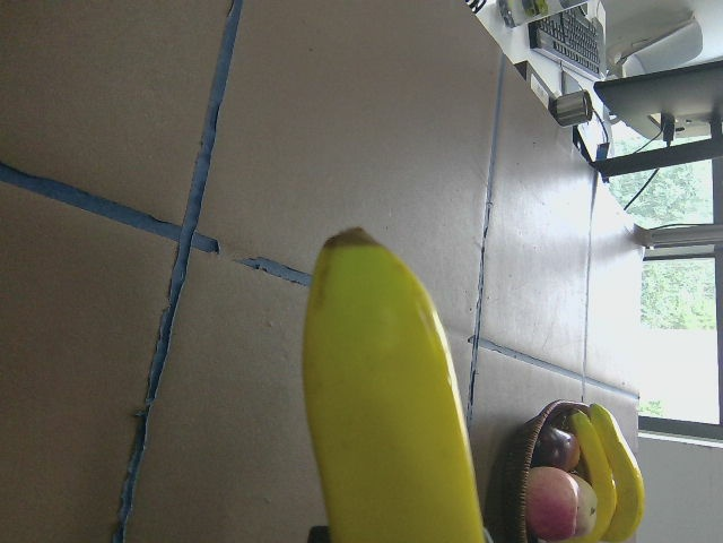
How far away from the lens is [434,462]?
13.1cm

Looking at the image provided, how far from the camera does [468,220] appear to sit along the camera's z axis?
2.038ft

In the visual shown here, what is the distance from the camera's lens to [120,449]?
0.980 ft

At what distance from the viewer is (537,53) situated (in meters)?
1.089

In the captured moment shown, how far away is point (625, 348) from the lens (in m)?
1.140

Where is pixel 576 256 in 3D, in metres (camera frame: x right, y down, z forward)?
(0.375, -0.032, 0.918)

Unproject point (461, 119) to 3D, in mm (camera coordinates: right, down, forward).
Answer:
(117, -183, 619)

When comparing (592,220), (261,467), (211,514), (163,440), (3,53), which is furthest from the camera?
(592,220)

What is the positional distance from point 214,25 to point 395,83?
212 mm

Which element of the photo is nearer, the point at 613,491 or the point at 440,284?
the point at 440,284

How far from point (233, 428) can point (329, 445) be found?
0.794 ft

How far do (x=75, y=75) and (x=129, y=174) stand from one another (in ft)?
0.193

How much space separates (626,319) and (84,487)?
1144 millimetres

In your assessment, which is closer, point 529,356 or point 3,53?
point 3,53

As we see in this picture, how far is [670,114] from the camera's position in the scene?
1029 mm

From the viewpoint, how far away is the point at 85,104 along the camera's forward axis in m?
0.292

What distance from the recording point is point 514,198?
726 mm
